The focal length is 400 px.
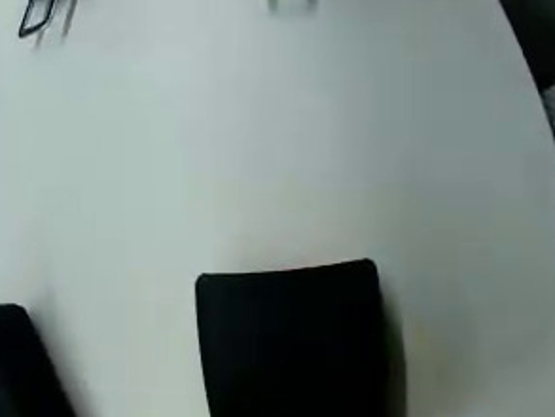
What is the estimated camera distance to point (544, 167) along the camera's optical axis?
0.134 metres

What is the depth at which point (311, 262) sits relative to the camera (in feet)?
0.435

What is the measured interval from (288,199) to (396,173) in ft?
0.129

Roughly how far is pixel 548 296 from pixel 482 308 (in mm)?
29

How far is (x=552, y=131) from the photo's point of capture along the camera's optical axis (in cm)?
14.6

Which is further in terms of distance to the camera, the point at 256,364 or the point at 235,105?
the point at 235,105

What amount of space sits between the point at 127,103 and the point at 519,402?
0.629 ft

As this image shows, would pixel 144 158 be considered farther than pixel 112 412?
Yes

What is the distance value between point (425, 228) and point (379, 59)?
0.230ft

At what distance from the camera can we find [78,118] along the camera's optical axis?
0.513ft

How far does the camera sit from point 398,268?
13.0cm

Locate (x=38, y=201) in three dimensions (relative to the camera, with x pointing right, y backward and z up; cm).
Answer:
(-10.1, -14.8, 0.5)

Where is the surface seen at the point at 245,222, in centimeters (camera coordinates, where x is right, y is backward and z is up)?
(-1.1, -13.8, -0.5)

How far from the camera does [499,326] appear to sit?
4.77 inches

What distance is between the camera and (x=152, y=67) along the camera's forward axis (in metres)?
0.159

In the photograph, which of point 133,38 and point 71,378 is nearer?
point 71,378

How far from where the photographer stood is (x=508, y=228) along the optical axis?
0.129 meters

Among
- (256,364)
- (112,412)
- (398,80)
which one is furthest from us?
(398,80)

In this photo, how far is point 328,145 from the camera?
0.468ft

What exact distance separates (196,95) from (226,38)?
0.030 meters

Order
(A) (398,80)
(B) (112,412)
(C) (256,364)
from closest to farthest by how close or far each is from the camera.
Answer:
1. (C) (256,364)
2. (B) (112,412)
3. (A) (398,80)

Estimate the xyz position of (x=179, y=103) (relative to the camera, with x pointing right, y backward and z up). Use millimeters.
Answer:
(-39, -153, 42)

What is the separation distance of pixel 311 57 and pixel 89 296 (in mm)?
125
